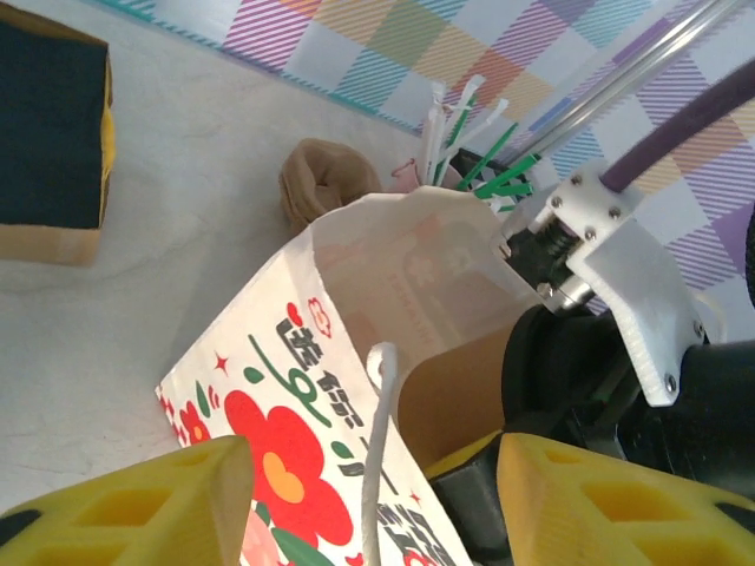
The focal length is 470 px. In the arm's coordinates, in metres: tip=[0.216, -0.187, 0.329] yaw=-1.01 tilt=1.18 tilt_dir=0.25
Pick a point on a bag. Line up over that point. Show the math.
Bag: at (399, 270)
Where the gripper would land: (81, 563)
Gap right in the image ~ 0.091 m
Gap up in the image ~ 0.145 m
Image right, in the arm's axes = (cos(yaw), sin(yaw)) = (cos(-1.01), sin(-1.01)) = (0.532, -0.847)
Image up, in the arm's axes = (-sin(yaw), cos(yaw)) = (0.847, 0.532)
Move = gap right * image right + gap up * image up = 0.091 * (0.532, -0.847) + 0.145 * (0.847, 0.532) = (0.171, 0.000) m
Goal = tip + move = (0.216, -0.187) + (0.171, 0.000) = (0.387, -0.187) m
Distance to move = sqrt(0.171**2 + 0.000**2) = 0.171 m
Lined up already (within 0.02 m)? 0.171 >= 0.02, so no
